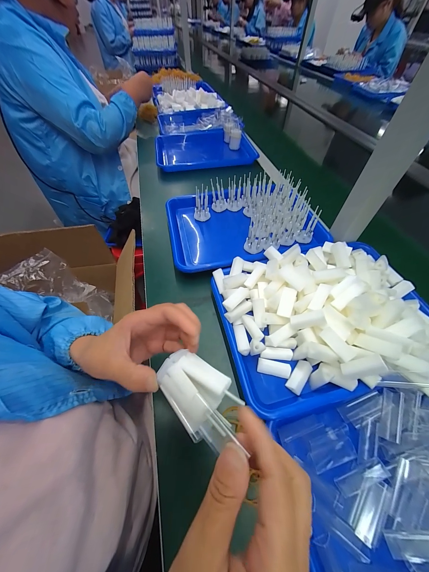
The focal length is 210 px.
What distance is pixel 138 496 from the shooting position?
29.2cm

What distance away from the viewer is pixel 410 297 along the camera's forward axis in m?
0.353

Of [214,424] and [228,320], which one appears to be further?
[228,320]

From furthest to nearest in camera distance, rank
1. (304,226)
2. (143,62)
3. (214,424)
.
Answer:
(143,62)
(304,226)
(214,424)

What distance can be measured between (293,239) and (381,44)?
7.247ft

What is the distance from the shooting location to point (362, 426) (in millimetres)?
253

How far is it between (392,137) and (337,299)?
24.9 centimetres

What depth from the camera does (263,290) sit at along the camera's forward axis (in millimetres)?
327

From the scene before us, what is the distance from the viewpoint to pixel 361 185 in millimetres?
369

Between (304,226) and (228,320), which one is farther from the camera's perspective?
(304,226)

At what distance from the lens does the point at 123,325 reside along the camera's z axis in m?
0.211

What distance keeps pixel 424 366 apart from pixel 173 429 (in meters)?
0.317

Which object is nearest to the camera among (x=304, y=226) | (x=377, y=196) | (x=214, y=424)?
(x=214, y=424)

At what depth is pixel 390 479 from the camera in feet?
0.719

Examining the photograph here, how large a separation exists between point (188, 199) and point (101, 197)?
0.642m

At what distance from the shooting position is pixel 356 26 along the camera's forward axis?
5.143ft

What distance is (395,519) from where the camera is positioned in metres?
0.200

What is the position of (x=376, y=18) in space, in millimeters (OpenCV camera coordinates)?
(1171, -1923, 1493)

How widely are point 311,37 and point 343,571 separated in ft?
9.855

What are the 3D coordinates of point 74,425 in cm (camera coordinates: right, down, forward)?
(-14.4, 14.4, 21.4)

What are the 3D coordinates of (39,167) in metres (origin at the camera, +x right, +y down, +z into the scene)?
(-0.718, -0.491, 0.859)

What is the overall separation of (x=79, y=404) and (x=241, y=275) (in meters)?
0.280
